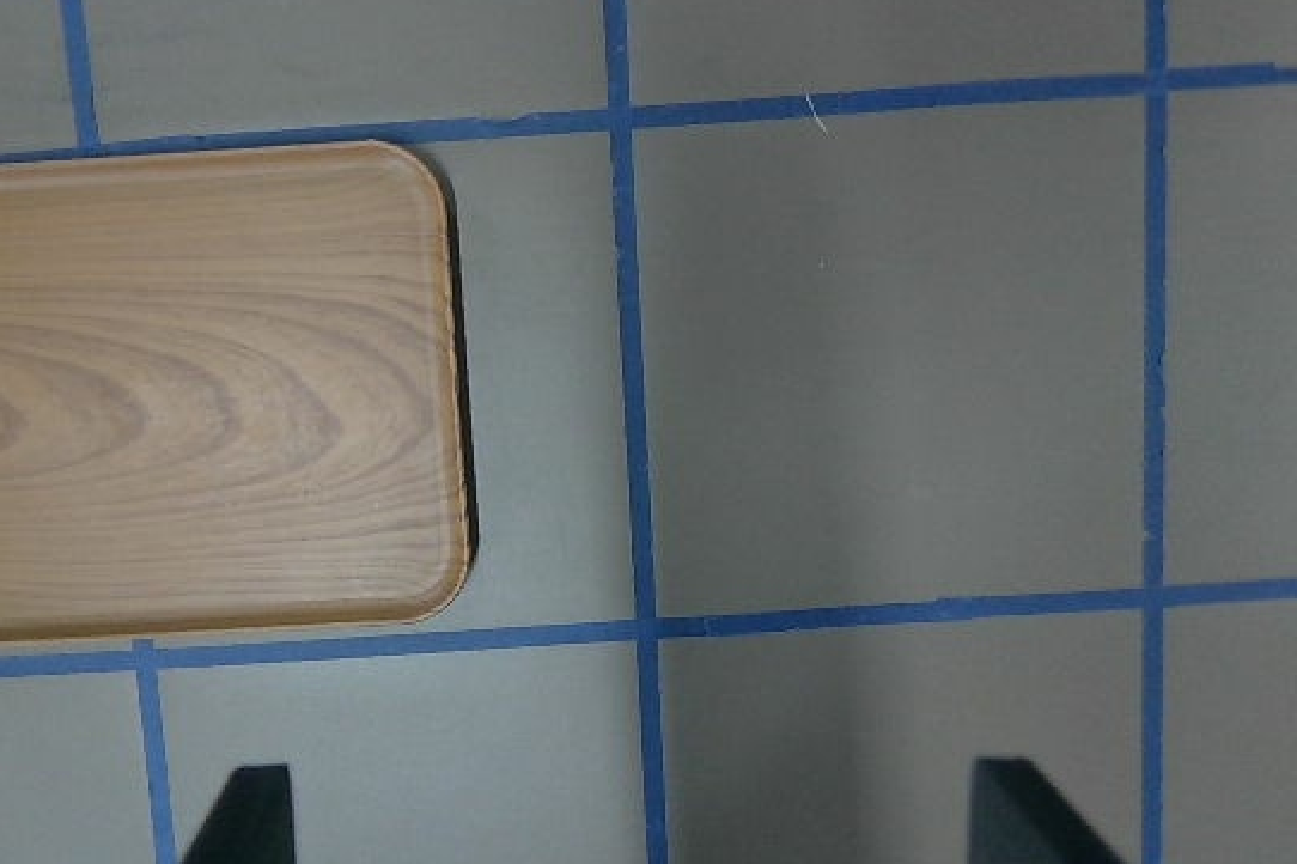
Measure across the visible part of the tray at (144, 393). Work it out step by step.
True size: about 22.2 cm
Edges: (108, 161), (136, 631)
Apparent size = sqrt((136 - 108)^2 + (631 - 161)^2) = 471 px
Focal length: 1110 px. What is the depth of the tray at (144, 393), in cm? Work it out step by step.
Depth = focal length * true size / apparent size = 1110 * 22.2 / 471 = 52.3 cm
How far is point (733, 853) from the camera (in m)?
0.54
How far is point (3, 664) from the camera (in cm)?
53.4
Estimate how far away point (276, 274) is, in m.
0.51
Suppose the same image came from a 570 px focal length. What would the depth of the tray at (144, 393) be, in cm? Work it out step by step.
Depth = focal length * true size / apparent size = 570 * 22.2 / 471 = 26.9 cm
